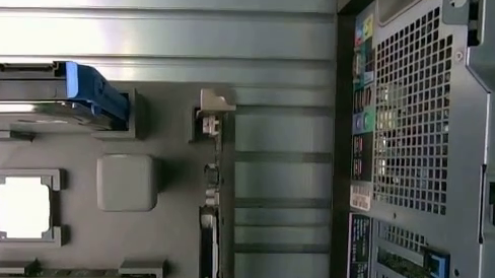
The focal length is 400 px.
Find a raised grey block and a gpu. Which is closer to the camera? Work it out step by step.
Raised grey block: at (125, 181), depth ≈ 19.7 cm
Gpu: at (208, 236), depth ≈ 26.5 cm
Depths: 19.7 < 26.5
Answer: raised grey block
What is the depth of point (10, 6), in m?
0.34
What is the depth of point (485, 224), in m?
0.18
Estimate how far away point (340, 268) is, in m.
0.33
